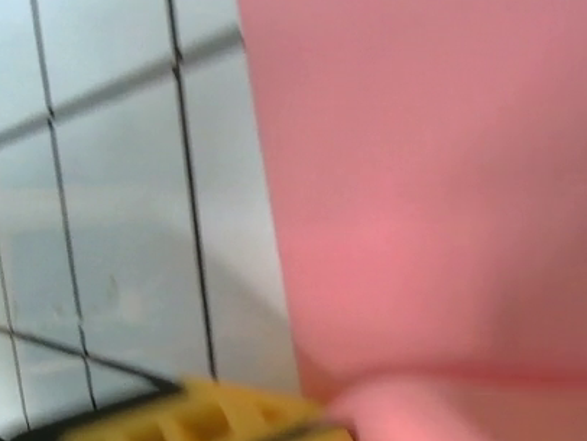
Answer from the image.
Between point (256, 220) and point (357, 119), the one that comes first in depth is point (357, 119).
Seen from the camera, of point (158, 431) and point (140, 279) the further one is point (140, 279).
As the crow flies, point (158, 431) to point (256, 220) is 0.057m.
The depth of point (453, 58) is 0.103m.
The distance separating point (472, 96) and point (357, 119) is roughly 0.028m.
